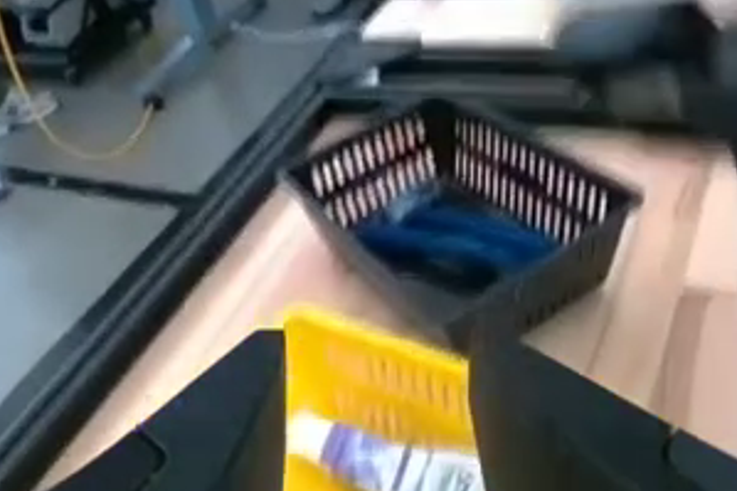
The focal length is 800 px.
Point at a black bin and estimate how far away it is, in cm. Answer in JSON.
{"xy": [442, 151], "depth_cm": 46.3}
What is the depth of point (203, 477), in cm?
6.7
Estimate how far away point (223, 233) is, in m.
0.475
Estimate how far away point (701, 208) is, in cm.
40.1
